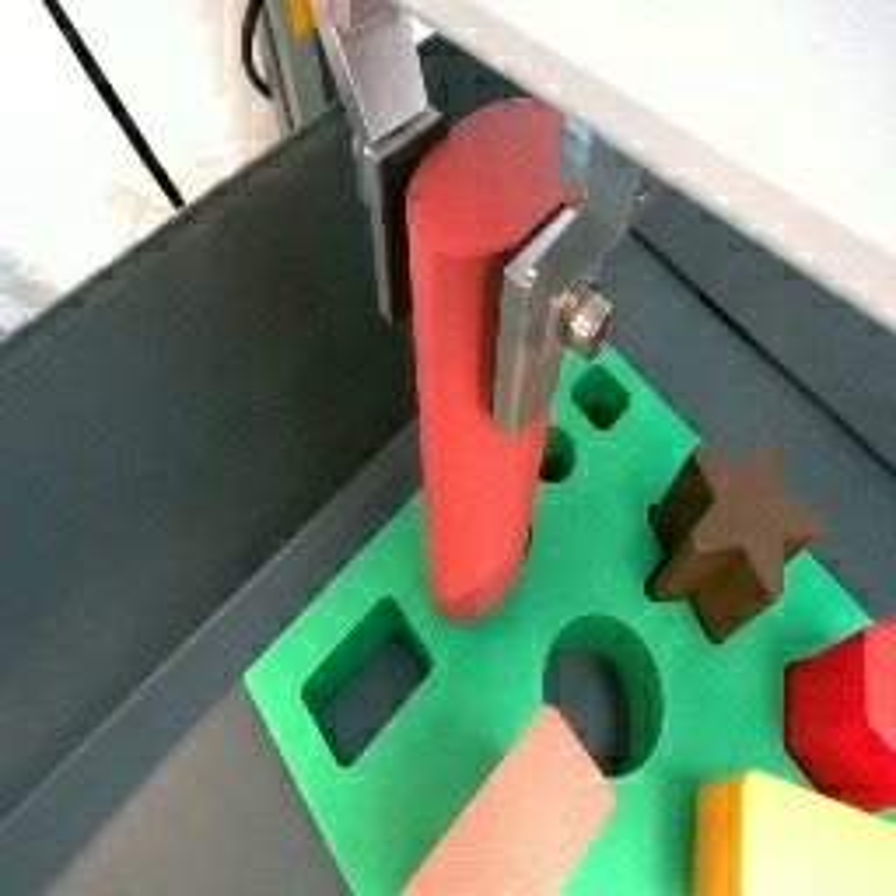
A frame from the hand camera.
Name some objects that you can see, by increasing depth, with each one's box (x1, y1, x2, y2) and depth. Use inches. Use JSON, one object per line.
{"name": "pink rectangular block", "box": [402, 707, 612, 896], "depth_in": 5.2}
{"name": "yellow block", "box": [693, 770, 896, 896], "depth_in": 6.9}
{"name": "red hexagonal block", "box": [784, 620, 896, 812], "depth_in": 8.0}
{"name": "brown star block", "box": [648, 438, 826, 644], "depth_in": 8.4}
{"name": "green shape sorter board", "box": [245, 350, 868, 896], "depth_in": 9.3}

